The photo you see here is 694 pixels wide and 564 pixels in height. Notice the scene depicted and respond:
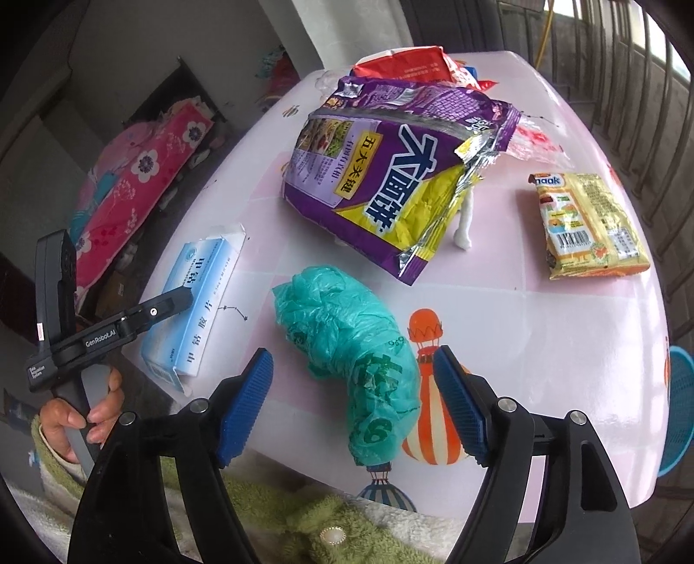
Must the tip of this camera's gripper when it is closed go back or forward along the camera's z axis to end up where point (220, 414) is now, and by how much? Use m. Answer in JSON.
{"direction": "back", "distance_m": 0.060}

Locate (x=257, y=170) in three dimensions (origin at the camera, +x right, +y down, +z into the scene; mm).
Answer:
(-139, -164, 340)

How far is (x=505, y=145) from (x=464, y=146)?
34 millimetres

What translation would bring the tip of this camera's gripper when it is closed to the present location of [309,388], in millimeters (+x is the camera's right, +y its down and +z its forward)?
(-31, 33, 39)

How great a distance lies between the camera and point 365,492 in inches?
4.87

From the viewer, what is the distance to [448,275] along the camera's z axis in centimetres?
17.6

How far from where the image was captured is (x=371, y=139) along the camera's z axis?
173mm

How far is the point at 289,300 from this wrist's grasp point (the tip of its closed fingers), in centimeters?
5.4

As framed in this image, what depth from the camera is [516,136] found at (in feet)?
0.63

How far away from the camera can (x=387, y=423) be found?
0.10 m

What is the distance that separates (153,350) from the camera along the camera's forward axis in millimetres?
189

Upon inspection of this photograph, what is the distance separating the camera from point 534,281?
149mm

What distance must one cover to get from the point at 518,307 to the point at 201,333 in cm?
24.6

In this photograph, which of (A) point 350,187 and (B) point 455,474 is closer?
(B) point 455,474

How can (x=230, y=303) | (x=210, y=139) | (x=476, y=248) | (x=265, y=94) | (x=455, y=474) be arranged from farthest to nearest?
1. (x=210, y=139)
2. (x=265, y=94)
3. (x=230, y=303)
4. (x=476, y=248)
5. (x=455, y=474)

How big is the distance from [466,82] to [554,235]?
19.6cm

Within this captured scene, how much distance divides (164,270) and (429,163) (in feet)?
1.15

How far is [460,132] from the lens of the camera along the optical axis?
13.8 cm

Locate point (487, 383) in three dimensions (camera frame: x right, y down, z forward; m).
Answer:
(0.048, 0.036, 0.083)

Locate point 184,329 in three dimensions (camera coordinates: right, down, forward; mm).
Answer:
(-143, 38, 189)

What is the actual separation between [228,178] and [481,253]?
0.37 metres

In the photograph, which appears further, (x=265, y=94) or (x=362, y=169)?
(x=265, y=94)

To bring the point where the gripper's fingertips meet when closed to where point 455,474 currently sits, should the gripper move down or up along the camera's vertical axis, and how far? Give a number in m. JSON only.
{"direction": "down", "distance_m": 0.069}

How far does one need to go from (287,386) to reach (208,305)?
0.346 ft

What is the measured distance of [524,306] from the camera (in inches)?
5.71

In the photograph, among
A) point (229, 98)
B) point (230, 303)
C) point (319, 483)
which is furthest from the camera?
point (229, 98)

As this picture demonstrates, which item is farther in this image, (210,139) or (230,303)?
(210,139)
